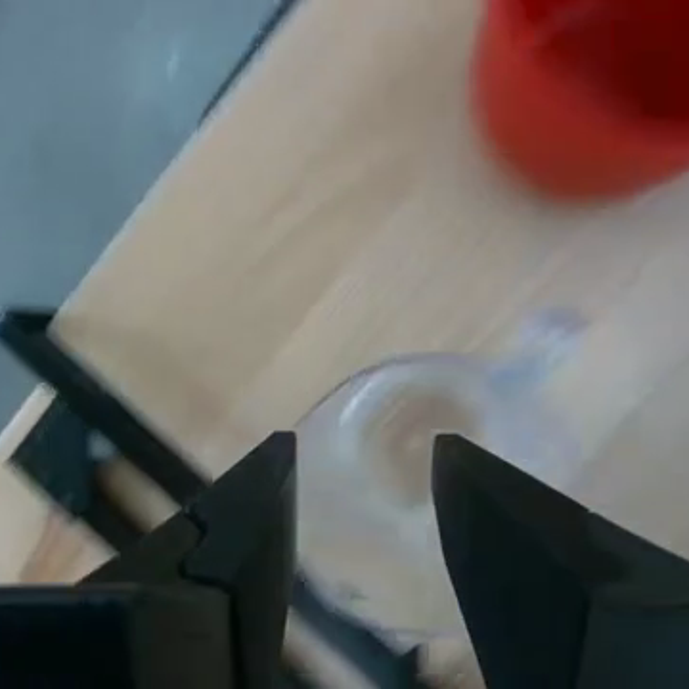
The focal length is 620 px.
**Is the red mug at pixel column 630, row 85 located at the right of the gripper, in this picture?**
yes

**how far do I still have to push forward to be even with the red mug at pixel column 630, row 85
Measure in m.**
0.145

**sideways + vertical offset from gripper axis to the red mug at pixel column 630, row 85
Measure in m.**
0.105 right / 0.070 up

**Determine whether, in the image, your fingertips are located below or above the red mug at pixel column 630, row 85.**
below

